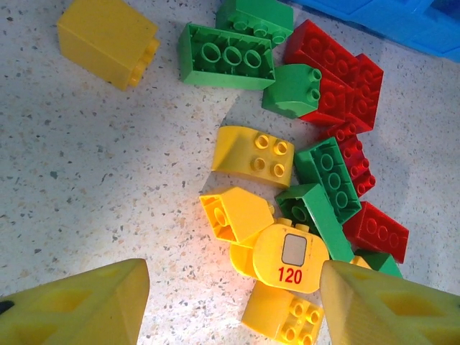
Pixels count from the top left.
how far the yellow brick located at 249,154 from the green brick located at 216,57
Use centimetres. 6.6 cm.
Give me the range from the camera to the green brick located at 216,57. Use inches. 7.2 in.
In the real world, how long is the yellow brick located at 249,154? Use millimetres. 58 mm.
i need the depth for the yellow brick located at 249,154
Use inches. 7.3 in.
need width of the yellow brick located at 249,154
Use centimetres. 3.2 cm.
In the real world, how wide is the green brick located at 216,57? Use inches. 1.4 in.
